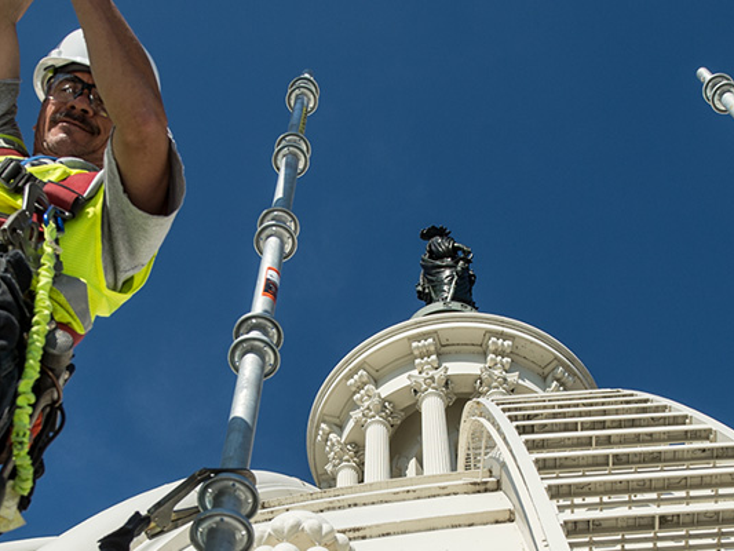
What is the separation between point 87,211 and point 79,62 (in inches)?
51.9

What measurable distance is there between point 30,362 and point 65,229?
99 cm

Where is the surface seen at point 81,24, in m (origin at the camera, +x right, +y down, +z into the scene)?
(-1.11, -0.98, 4.04)

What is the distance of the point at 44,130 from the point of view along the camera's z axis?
542 centimetres

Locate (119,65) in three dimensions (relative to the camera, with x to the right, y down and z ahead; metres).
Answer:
(-0.99, -0.84, 4.15)

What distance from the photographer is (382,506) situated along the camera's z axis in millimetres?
12944

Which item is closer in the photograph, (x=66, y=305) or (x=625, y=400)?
(x=66, y=305)

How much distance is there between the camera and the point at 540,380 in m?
23.6

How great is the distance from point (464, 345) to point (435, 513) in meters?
11.9

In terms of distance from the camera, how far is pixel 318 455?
1001 inches

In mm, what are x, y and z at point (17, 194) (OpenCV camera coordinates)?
(-1465, -338, 4349)

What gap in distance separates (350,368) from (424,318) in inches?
82.8

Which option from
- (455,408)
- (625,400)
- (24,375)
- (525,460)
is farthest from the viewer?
(455,408)

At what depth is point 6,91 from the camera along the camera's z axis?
5.49 m

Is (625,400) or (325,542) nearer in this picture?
(325,542)

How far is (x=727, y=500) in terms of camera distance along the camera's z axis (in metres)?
9.12

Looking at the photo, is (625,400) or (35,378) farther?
(625,400)

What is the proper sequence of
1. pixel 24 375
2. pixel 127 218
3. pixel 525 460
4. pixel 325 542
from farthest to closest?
pixel 525 460
pixel 325 542
pixel 127 218
pixel 24 375

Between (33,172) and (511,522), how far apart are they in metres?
8.26

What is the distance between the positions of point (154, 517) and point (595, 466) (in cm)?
748

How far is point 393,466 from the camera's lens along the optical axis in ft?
78.3

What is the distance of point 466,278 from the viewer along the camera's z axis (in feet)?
98.6

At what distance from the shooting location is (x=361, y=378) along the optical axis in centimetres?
2361
